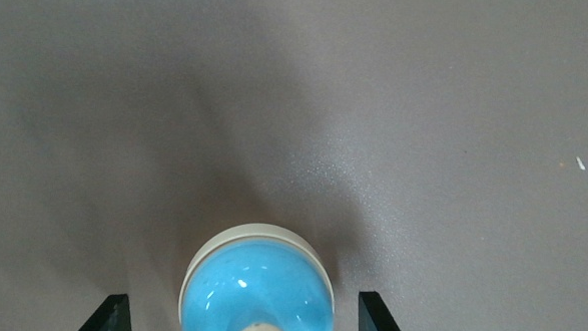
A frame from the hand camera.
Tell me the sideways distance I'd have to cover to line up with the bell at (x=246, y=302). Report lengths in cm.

0.3 cm to the right

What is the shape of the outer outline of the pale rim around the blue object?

The outer outline of the pale rim is round.

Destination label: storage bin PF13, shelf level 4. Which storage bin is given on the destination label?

The storage bin given on the label is PF13.

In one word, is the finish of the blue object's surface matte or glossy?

Glossy

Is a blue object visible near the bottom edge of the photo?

Yes, a blue object is visible near the bottom edge of the photo.

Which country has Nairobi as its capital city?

Nairobi is the capital city of Kenya.

